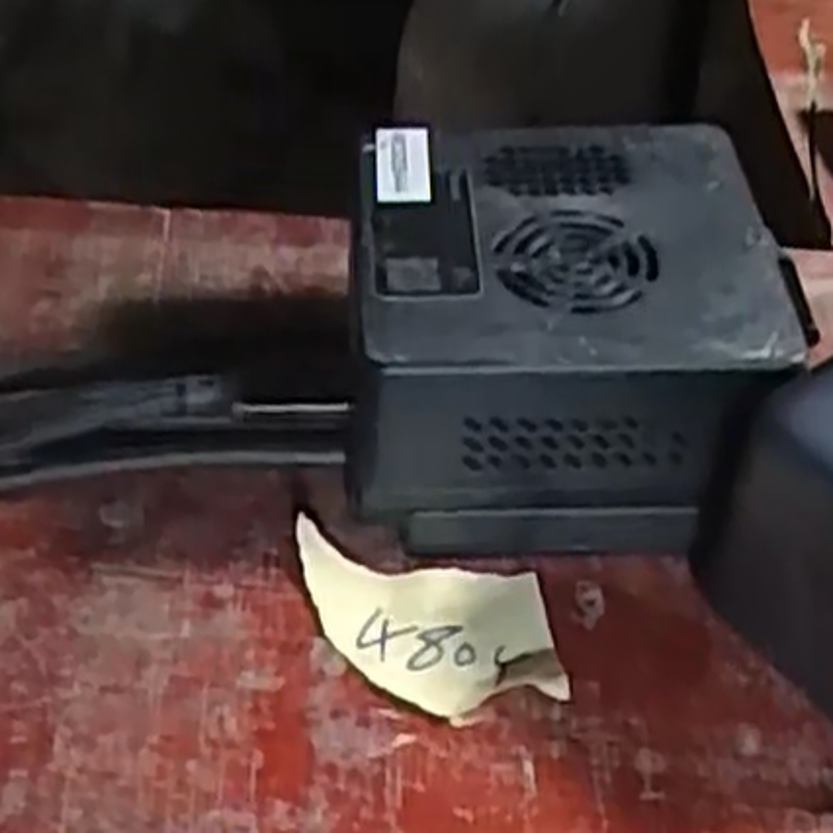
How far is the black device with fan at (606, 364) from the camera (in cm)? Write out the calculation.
Edges: (359, 338), (810, 338)
Real size ~ 8.8 cm
Size in the image = 810 - 359 = 451 px
Focal length ~ 1370 px
Depth = focal length * real size / size in the image = 1370 * 8.8 / 451 = 26.7 cm
